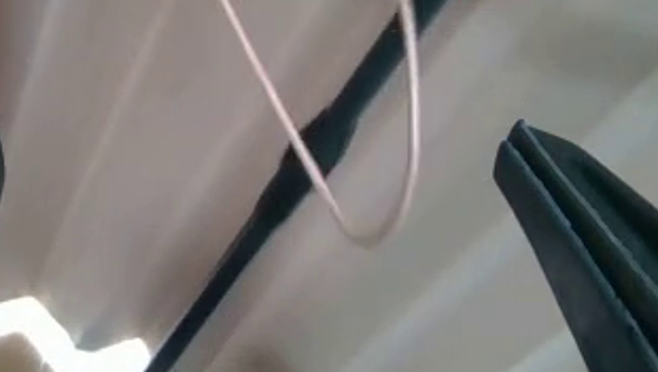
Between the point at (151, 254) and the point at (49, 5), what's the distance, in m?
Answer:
Somewhere around 0.44 m.
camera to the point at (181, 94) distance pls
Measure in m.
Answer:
Close to 0.79 m.
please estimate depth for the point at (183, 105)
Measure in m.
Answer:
0.80 m, roughly.
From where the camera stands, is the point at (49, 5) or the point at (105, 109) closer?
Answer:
The closer one is the point at (49, 5).
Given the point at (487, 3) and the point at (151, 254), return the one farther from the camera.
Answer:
It would be the point at (151, 254).
